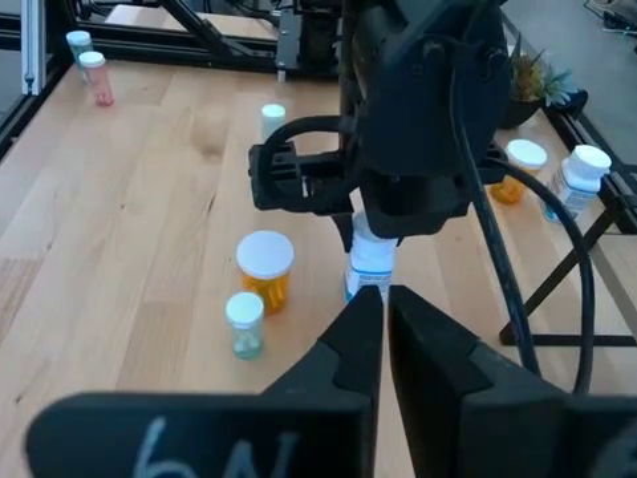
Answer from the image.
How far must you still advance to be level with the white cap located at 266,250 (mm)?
223 millimetres

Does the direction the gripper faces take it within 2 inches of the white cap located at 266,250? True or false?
false

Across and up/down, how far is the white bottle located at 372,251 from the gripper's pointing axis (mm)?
15 millimetres right, 74 millimetres down

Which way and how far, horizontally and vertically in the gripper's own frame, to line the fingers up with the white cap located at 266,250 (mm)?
69 millimetres left, 75 millimetres down

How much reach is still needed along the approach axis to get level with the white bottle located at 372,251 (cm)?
21.7 centimetres

